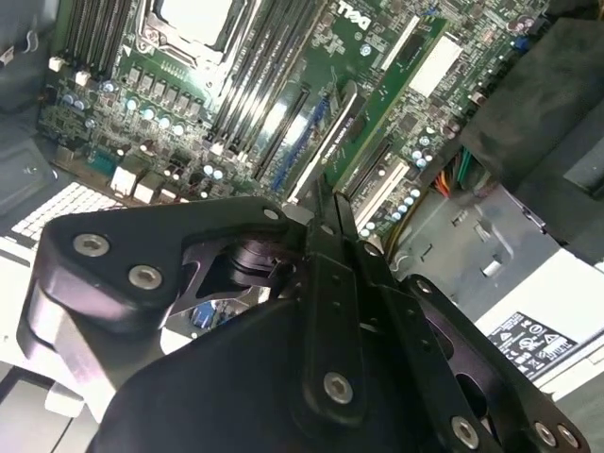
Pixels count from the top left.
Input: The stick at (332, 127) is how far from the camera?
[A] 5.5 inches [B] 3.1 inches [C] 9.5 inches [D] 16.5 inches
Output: [C]
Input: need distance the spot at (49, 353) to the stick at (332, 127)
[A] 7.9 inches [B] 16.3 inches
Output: [A]
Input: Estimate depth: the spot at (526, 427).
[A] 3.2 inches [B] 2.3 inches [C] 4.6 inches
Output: [A]
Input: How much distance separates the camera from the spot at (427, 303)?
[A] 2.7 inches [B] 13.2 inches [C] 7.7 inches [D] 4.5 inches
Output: [D]
